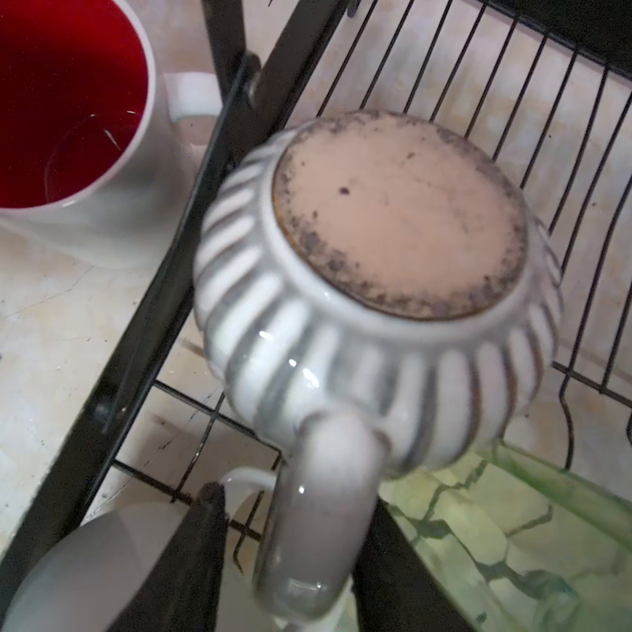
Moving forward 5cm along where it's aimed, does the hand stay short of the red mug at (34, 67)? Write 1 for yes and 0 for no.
1

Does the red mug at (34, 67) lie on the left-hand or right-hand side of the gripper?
left

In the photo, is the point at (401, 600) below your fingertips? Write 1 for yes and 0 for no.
1

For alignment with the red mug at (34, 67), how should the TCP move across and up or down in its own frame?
left 10.6cm / up 10.7cm

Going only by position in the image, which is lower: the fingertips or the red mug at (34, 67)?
the fingertips

